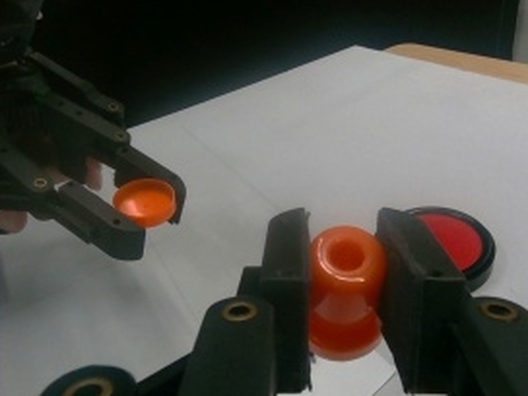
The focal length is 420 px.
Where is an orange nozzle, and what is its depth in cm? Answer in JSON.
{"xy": [144, 197], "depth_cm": 19.2}
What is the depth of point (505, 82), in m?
0.442
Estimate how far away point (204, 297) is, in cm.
25.9
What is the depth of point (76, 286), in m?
0.287
